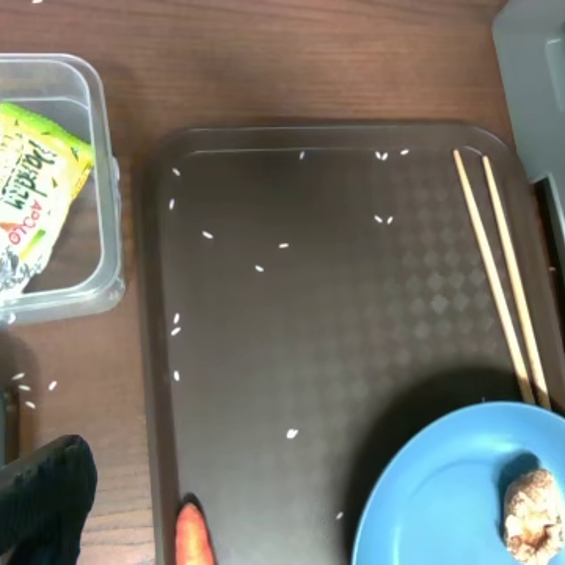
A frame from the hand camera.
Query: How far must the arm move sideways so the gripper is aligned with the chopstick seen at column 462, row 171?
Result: right by 0.099 m
